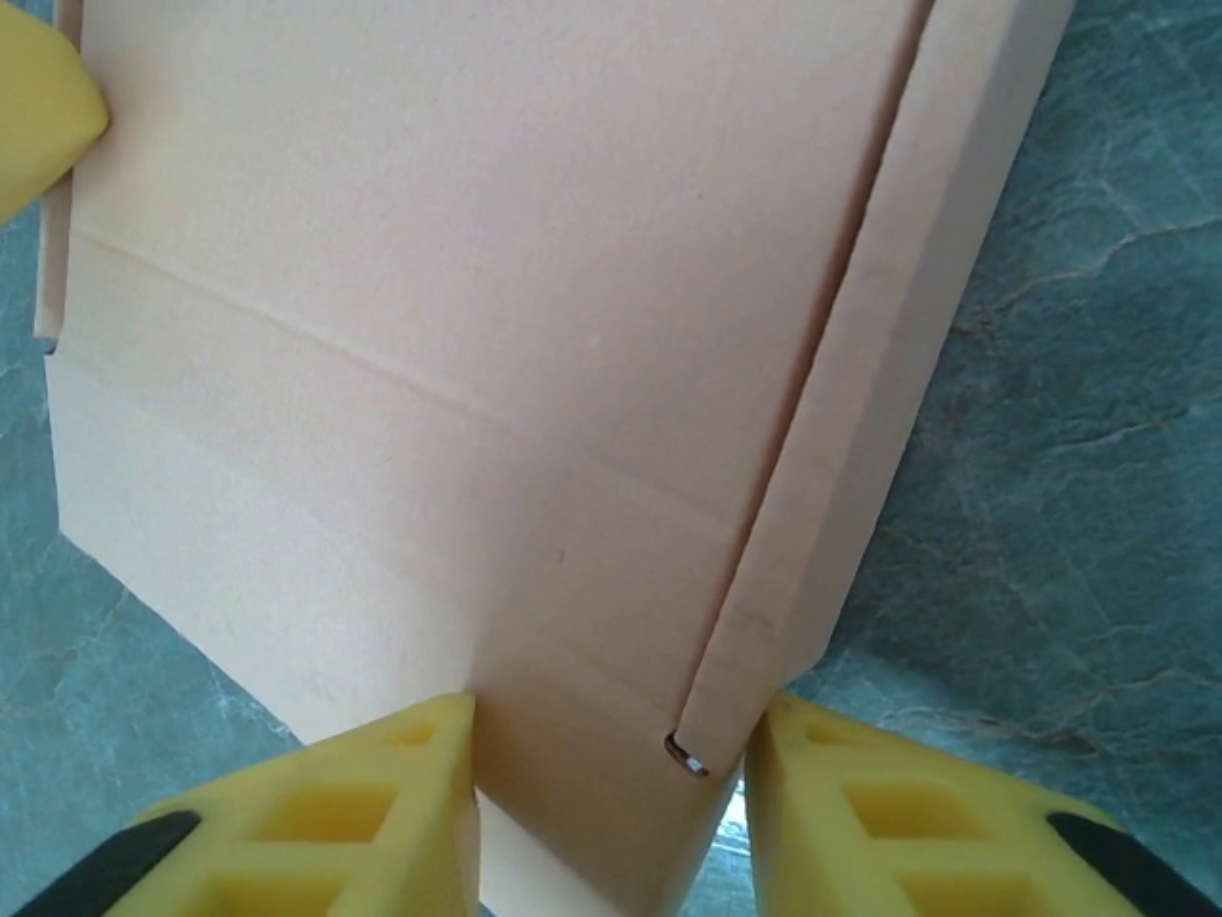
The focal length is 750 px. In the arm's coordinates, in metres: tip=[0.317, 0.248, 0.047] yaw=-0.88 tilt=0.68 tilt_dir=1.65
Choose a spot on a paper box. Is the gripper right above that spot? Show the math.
Paper box: at (480, 344)
Where the gripper would land: (621, 733)
Offset right in the image ~ -0.017 m
Offset up in the image ~ 0.048 m
Image right, in the arm's axes = (cos(yaw), sin(yaw)) = (cos(-0.88), sin(-0.88)) = (0.637, -0.771)
Image up, in the arm's axes = (-sin(yaw), cos(yaw)) = (0.771, 0.637)
Move = offset right * image right + offset up * image up = -0.017 * (0.637, -0.771) + 0.048 * (0.771, 0.637) = (0.026, 0.044) m
New position = tip + move = (0.317, 0.248) + (0.026, 0.044) = (0.343, 0.292) m
Distance to move = sqrt(0.026**2 + 0.044**2) = 0.051 m
Lined up (within 0.02 m)? 0.051 >= 0.02, so no
